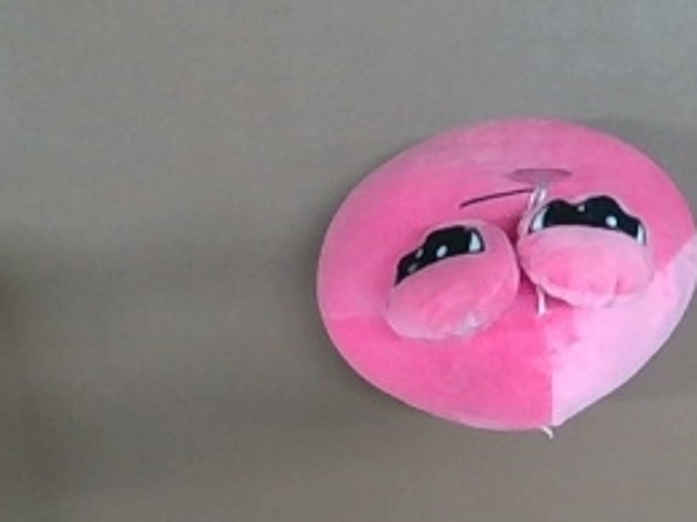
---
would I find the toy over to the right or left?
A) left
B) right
B)
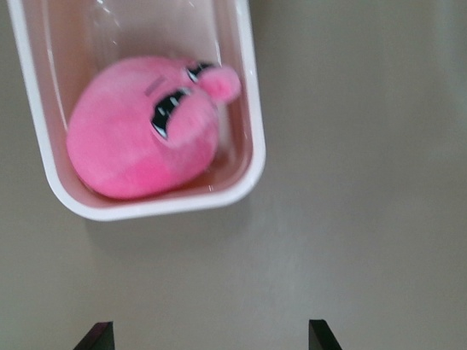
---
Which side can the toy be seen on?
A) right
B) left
B)
